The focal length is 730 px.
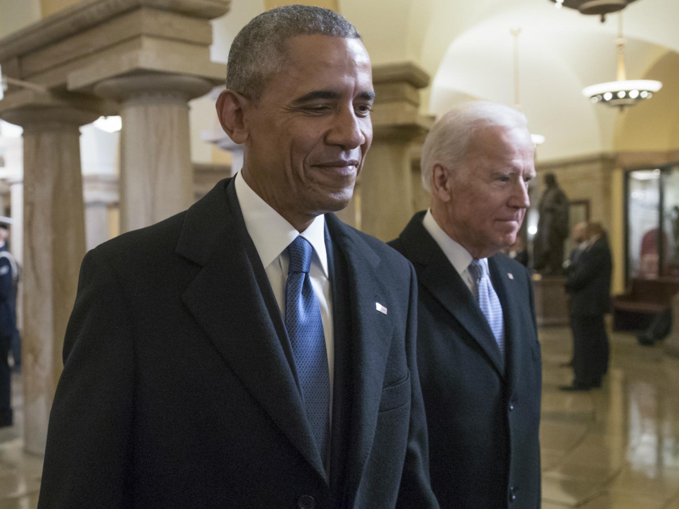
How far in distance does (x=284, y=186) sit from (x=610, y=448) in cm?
502

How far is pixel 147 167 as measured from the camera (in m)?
3.86

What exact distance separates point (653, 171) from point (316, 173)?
15781 mm

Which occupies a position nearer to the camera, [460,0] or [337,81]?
[337,81]

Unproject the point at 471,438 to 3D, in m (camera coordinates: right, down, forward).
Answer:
(0.32, 0.44, 1.76)

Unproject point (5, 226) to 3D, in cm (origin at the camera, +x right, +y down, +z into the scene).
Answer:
(-337, -28, 731)

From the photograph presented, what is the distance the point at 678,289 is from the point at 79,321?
1292 centimetres

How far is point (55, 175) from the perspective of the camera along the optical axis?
16.1ft

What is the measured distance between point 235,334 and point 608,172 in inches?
605

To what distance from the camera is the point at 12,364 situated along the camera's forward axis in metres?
10.2

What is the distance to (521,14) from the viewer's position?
11.5 meters

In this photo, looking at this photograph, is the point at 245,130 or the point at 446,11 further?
the point at 446,11

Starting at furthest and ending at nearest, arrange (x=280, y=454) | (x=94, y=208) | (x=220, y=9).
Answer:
1. (x=94, y=208)
2. (x=220, y=9)
3. (x=280, y=454)

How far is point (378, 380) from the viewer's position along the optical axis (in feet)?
4.11

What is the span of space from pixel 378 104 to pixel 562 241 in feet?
22.4

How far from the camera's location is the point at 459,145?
1.93 metres

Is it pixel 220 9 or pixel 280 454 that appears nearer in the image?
pixel 280 454

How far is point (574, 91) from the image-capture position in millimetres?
14328

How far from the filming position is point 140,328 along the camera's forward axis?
114 cm

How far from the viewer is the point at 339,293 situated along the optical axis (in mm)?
1320

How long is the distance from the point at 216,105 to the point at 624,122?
15.2 metres

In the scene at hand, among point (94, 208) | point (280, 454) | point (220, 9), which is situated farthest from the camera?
point (94, 208)

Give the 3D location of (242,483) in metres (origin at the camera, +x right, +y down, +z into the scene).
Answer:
(-0.15, 0.36, 1.14)
